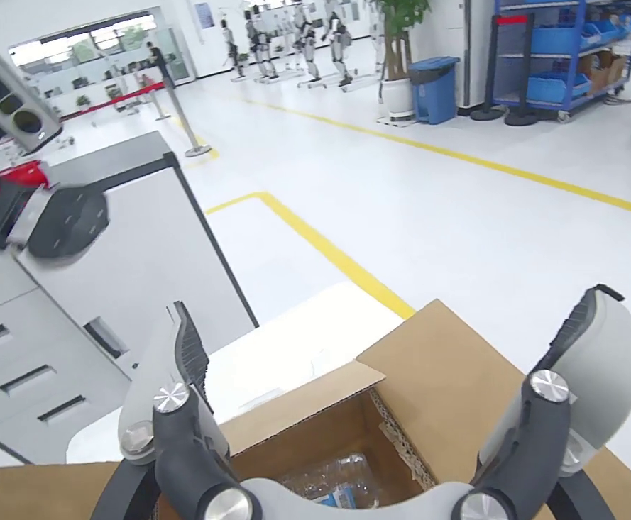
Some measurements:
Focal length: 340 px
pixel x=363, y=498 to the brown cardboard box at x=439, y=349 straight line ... 19cm.
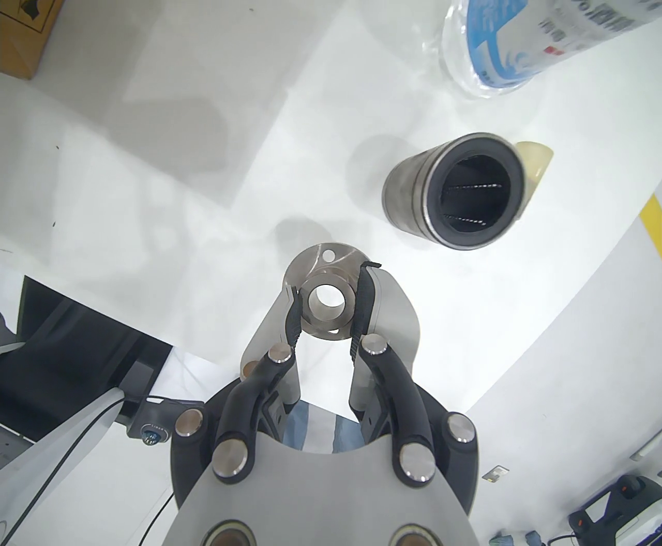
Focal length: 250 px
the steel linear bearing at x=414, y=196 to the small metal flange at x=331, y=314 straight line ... 7cm.
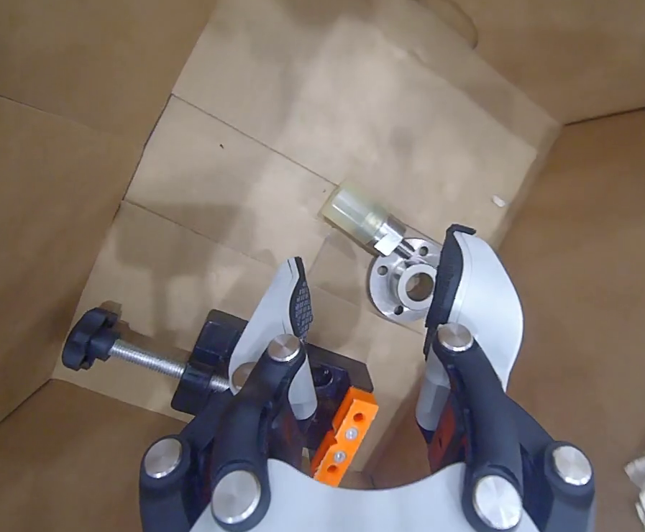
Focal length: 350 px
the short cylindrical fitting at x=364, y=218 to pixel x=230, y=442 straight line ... 16cm.
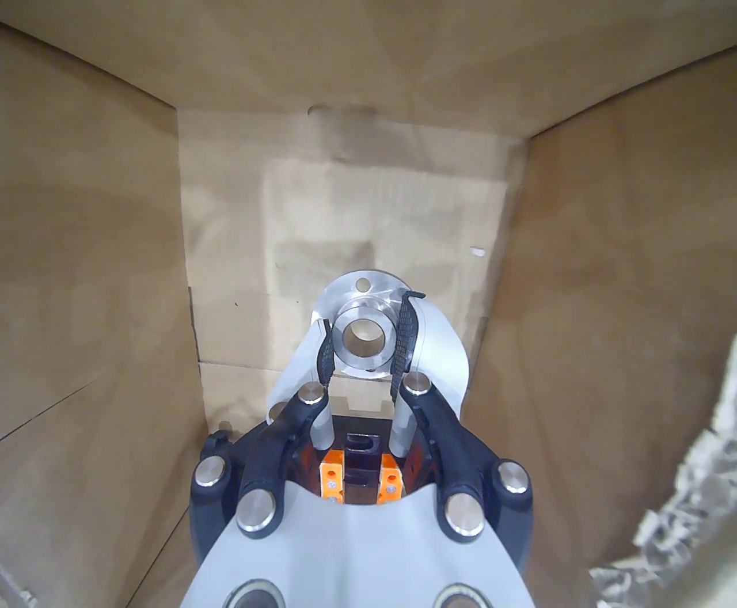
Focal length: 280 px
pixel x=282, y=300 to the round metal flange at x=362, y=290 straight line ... 10cm.
